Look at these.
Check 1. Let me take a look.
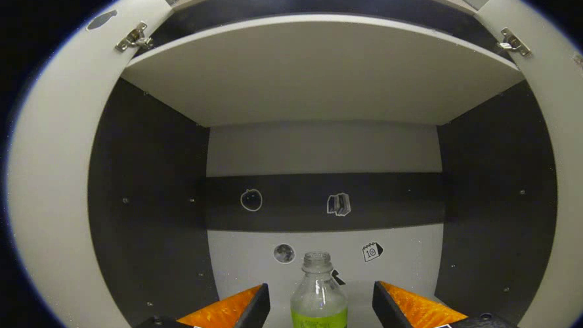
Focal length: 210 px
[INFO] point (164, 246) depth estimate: 9.7 in
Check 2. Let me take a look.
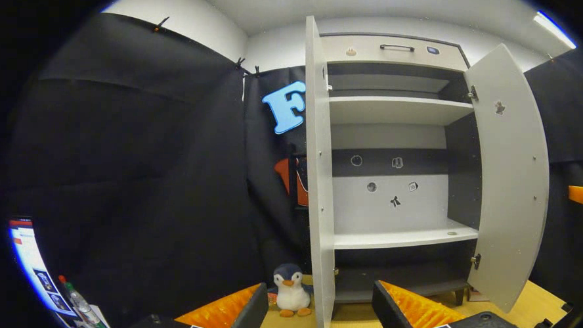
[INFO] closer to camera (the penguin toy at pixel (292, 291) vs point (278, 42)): the penguin toy at pixel (292, 291)
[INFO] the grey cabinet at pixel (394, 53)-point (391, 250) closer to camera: the grey cabinet at pixel (394, 53)
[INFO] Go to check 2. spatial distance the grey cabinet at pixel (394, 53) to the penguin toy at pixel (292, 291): 39.1 in
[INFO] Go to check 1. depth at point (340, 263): 13.8 in
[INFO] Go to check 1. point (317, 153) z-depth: 15.4 in
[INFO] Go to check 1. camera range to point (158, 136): 10.4 in
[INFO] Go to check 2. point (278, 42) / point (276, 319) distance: 83.6 in
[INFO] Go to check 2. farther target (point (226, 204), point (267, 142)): point (267, 142)
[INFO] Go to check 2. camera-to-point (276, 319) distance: 22.4 in
